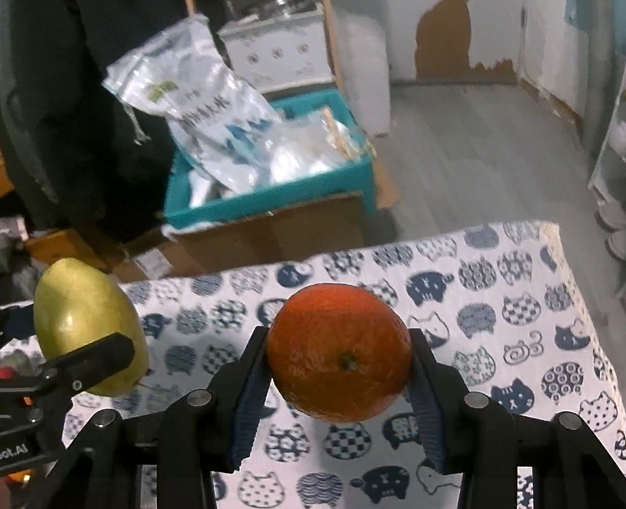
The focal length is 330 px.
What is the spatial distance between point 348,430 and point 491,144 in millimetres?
1162

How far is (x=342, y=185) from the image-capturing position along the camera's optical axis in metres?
0.516

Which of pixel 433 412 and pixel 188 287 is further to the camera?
pixel 188 287

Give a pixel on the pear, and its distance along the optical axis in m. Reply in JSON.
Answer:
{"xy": [83, 320], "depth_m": 0.130}

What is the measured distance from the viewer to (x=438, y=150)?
107.0cm

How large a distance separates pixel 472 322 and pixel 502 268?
0.067 meters

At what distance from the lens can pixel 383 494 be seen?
0.218m

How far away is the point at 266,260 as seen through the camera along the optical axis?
62.6 cm

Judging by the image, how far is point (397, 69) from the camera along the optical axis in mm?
1391

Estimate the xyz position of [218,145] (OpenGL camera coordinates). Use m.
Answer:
(-0.166, 0.190, -0.541)

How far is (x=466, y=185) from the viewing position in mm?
937

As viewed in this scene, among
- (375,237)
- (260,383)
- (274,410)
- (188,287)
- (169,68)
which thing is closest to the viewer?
(260,383)

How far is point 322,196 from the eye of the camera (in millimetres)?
525

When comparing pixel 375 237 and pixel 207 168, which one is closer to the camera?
pixel 207 168

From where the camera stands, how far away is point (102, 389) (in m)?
0.138

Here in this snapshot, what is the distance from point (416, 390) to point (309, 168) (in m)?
0.479

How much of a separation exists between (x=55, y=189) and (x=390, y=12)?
1.431 metres

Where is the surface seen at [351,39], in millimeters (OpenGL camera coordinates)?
(110, 671, -871)
